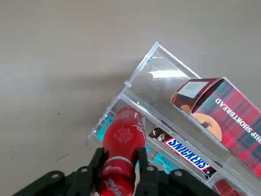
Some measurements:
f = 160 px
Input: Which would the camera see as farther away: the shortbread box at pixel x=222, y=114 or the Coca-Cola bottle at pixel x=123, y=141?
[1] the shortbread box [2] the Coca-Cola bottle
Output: 2
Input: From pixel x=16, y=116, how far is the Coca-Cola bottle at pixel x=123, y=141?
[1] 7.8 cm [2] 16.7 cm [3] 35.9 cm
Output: 3
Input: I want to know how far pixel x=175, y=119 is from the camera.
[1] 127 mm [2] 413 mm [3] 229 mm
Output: 3
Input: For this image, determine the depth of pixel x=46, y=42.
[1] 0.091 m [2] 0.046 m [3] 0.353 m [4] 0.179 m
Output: 3
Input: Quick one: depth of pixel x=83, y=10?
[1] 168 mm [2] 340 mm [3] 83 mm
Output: 2
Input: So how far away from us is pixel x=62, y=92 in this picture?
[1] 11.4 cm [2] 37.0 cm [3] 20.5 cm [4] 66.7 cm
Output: 2
